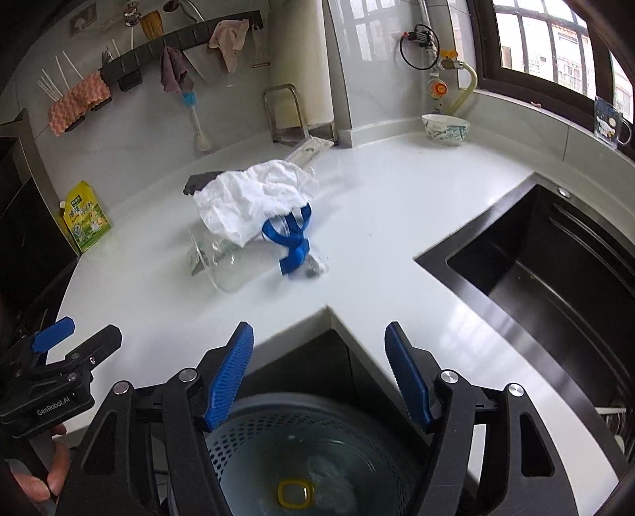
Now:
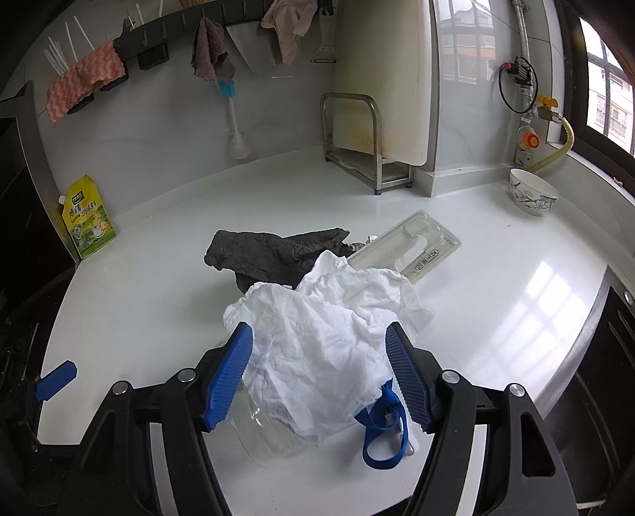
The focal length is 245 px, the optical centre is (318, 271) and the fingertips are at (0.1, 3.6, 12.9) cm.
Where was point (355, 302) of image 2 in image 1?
[264, 178]
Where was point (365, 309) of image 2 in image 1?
[271, 182]
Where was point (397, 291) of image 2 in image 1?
[293, 174]
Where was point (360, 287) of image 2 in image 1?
[266, 171]
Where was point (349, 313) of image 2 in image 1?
[261, 184]
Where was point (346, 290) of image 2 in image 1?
[259, 174]
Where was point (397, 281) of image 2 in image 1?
[291, 168]
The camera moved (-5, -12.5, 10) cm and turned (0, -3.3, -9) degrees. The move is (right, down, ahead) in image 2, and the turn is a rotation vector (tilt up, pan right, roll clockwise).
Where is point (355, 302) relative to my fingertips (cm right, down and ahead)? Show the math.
In image 1: (264, 178)
Lens distortion: too large to triangulate
Estimated depth: about 14.6 cm
Right of the camera = (x - centre x) * depth / focal length = (355 - 318) * 14.6 / 245 = 2.2 cm
Down from the camera = (y - centre y) * depth / focal length = (302 - 271) * 14.6 / 245 = 1.8 cm
Offset = (right, down, depth) - fingertips = (2.2, 1.8, 14.6) - (0.1, 3.6, 12.9) = (2.1, -1.8, 1.7) cm
Between the fingers? no
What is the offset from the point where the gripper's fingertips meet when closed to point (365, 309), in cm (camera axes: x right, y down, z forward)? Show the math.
In image 1: (271, 182)
Lens distortion: too large to triangulate
Estimated depth: about 14.4 cm
Right of the camera = (x - centre x) * depth / focal length = (365 - 318) * 14.4 / 245 = 2.8 cm
Down from the camera = (y - centre y) * depth / focal length = (309 - 271) * 14.4 / 245 = 2.2 cm
Offset = (right, down, depth) - fingertips = (2.8, 2.2, 14.4) - (0.1, 3.6, 12.9) = (2.7, -1.4, 1.5) cm
Between the fingers? no
